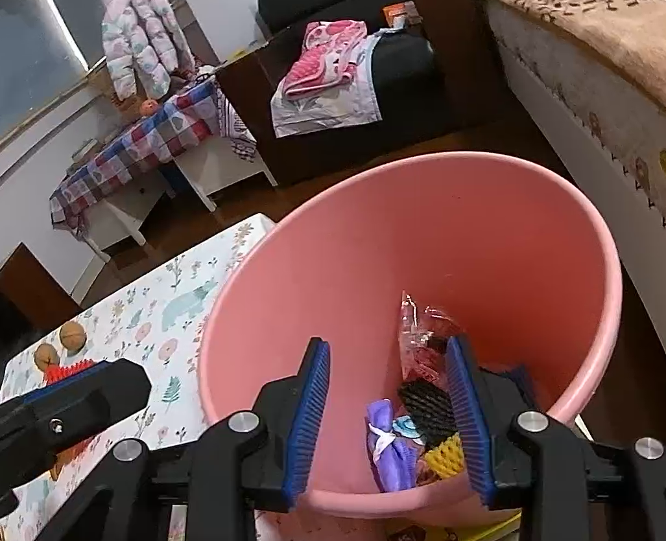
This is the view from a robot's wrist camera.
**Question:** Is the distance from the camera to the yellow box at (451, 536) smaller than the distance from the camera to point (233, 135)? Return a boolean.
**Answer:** True

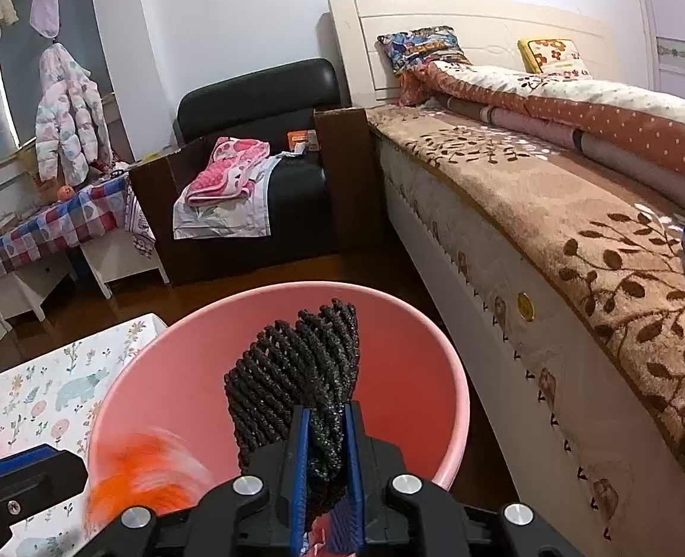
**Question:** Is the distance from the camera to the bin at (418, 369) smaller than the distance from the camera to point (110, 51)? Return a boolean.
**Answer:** True

